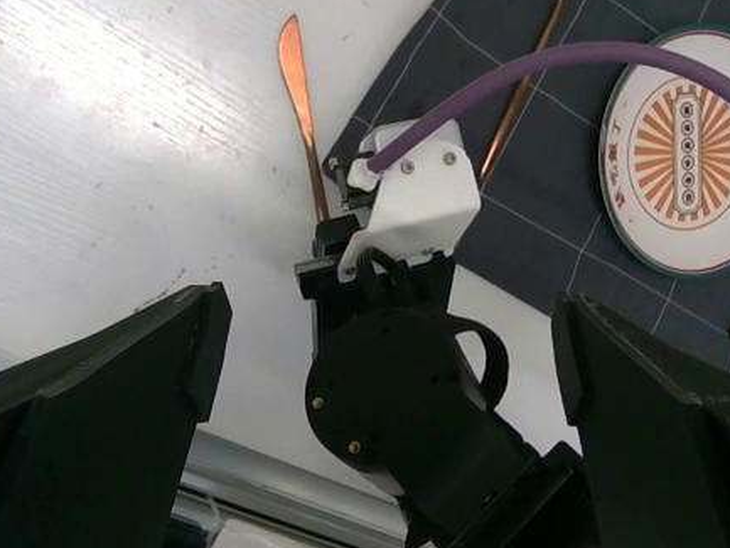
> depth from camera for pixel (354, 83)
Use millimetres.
around 432 mm
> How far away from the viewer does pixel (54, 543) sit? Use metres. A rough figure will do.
around 0.09 m
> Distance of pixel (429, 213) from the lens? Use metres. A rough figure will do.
around 0.28 m
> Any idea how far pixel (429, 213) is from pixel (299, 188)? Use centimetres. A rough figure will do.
around 18 cm
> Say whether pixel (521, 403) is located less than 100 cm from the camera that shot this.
yes
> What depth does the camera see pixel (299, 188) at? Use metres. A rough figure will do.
around 0.43 m
